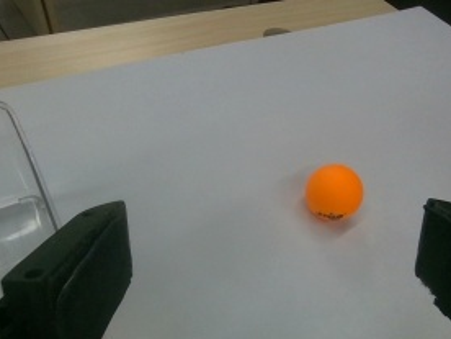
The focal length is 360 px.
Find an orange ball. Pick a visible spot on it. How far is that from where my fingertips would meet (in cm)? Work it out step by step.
Where the fingertips would meet: pixel (269, 220), depth ≈ 11.4 cm
Orange ball: pixel (334, 185), depth ≈ 23.6 cm
Forward = object depth − fingertip depth = 23.6 − 11.4 = 12.2 cm
Right of the fingertips ≈ 5.4 cm
Down from the fingertips ≈ -1.5 cm
Total distance = √(forward² + right² + down²) = √(12.2² + 5.4² + (-1.5)²) = 13.4 cm
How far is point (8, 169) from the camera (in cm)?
24.2
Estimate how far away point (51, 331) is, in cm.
6.2
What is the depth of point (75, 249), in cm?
6.5
